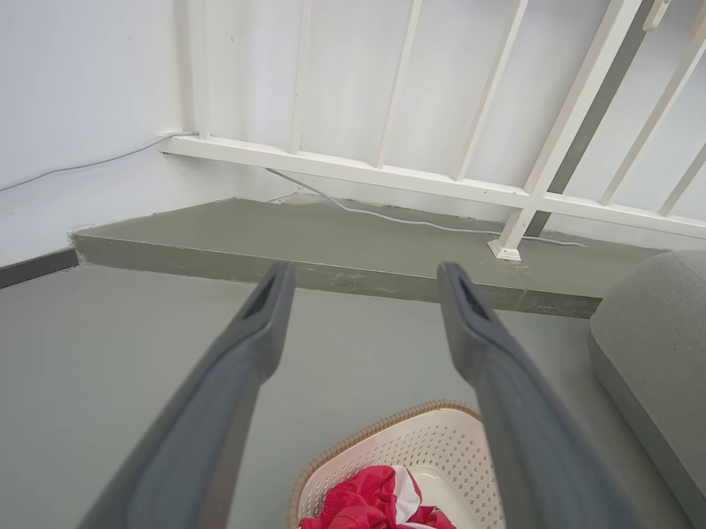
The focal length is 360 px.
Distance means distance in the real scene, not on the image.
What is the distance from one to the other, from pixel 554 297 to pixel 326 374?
596 millimetres

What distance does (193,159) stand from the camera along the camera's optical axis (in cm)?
81.8

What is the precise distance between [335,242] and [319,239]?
0.040 m

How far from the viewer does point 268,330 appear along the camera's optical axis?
0.293 ft

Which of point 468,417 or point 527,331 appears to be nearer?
point 468,417

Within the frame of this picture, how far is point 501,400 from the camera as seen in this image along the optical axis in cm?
6.9

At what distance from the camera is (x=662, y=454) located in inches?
22.09

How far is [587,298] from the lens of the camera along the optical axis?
2.913ft

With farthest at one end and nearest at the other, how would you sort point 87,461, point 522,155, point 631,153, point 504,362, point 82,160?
point 522,155
point 631,153
point 82,160
point 87,461
point 504,362

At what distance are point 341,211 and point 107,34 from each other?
62.2 cm

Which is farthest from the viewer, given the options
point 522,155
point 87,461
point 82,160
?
point 522,155

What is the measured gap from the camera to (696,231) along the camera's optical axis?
925 millimetres

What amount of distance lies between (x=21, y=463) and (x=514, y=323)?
0.923 metres

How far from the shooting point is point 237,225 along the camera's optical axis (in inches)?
33.69

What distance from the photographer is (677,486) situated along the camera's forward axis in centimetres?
53.8

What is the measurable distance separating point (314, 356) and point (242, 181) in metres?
0.527

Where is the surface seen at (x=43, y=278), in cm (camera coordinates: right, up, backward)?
(-63.0, -2.8, -71.2)

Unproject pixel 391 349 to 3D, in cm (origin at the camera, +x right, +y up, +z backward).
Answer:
(7.7, -17.0, -73.0)

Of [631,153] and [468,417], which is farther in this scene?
[631,153]

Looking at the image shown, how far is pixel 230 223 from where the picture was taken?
0.855 metres

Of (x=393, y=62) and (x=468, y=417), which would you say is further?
(x=393, y=62)

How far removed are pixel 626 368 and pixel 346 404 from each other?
1.635 ft

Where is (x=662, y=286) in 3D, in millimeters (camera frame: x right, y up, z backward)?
(522, -38, -592)
